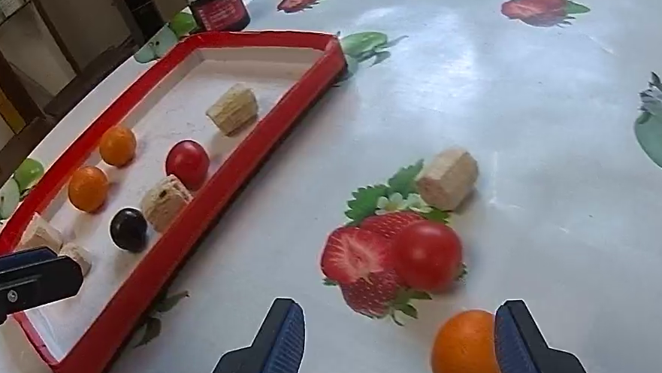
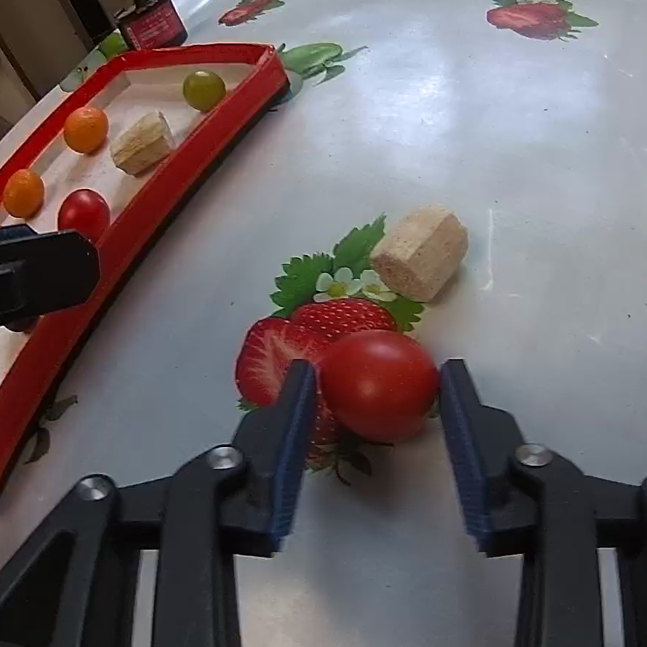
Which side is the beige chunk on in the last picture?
right
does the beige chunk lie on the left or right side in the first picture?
right
